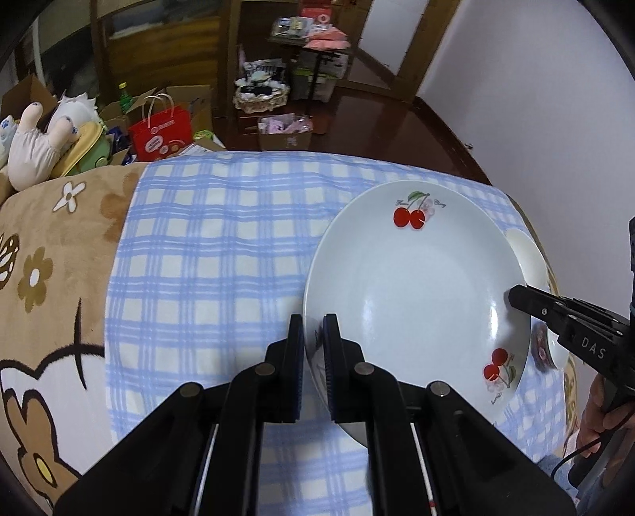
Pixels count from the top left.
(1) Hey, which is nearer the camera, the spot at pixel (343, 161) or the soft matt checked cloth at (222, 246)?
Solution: soft matt checked cloth at (222, 246)
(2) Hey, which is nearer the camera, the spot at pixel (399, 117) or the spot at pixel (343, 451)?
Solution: spot at pixel (343, 451)
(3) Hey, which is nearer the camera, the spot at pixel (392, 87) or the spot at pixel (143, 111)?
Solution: spot at pixel (143, 111)
